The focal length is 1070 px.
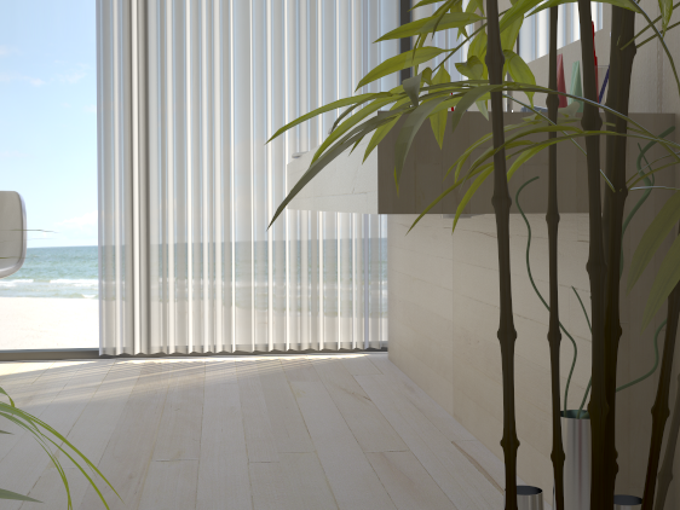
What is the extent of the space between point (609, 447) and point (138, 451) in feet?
6.83

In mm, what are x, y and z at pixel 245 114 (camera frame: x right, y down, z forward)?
(-376, -560, 4252)

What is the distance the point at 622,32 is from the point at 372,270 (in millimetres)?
3615

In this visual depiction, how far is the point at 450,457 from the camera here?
261 centimetres

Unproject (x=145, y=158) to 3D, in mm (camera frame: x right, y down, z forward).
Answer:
(-756, -376, 4201)

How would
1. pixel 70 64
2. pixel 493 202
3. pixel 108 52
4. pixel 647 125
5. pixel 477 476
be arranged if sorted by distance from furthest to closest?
pixel 70 64
pixel 108 52
pixel 477 476
pixel 647 125
pixel 493 202

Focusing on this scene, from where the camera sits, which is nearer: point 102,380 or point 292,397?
point 292,397

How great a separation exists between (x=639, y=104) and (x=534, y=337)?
553mm

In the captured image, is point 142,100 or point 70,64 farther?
point 70,64

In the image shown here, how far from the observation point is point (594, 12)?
2271 mm

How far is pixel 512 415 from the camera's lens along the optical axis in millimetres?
732

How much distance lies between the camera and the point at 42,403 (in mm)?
3391

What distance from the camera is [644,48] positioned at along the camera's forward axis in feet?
6.55

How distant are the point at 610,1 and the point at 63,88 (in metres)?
14.2

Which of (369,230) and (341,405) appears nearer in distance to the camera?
(341,405)

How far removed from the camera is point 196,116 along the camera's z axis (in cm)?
424

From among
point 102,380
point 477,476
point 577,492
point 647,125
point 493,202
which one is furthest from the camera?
point 102,380

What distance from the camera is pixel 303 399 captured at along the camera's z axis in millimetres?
3406

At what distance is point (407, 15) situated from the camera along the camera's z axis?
14.4ft

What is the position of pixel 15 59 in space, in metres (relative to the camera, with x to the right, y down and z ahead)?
(-4.25, -2.56, 14.12)

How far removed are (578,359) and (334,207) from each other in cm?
74

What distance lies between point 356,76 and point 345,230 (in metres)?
0.62

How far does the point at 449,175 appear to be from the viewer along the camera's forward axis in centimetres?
182
